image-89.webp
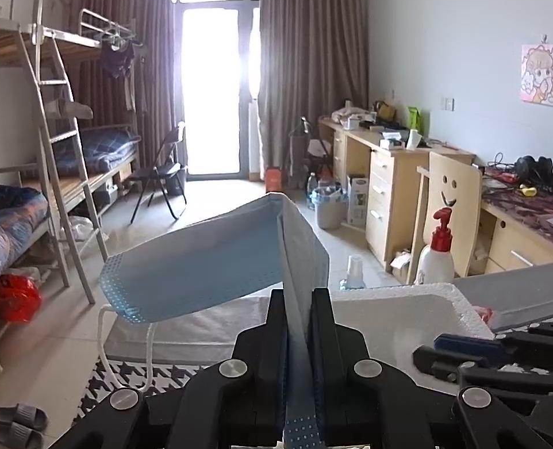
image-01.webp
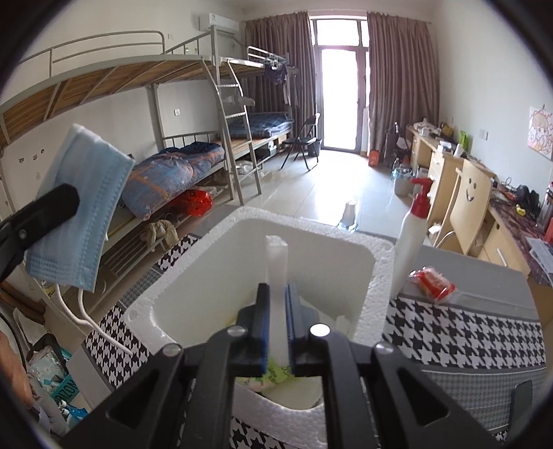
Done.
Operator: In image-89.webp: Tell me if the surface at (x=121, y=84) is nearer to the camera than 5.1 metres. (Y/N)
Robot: Y
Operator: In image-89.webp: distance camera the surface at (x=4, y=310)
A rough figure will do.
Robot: 1.3 metres
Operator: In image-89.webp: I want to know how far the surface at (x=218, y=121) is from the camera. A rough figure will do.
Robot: 3.8 metres
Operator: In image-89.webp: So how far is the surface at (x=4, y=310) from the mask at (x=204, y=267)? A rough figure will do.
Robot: 1.8 metres
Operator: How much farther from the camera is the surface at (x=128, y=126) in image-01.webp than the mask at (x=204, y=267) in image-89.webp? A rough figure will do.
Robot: 1.5 metres
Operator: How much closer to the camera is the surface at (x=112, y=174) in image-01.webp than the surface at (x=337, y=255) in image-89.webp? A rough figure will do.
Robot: 2.2 metres
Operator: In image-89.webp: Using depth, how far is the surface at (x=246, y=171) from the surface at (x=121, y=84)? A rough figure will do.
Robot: 1.7 metres
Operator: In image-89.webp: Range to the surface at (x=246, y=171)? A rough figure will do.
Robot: 4.0 metres
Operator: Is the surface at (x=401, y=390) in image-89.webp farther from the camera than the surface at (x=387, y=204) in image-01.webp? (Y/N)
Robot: N
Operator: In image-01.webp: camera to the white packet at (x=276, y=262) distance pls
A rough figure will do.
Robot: 0.1 metres
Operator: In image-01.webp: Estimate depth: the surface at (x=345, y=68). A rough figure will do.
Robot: 2.6 metres
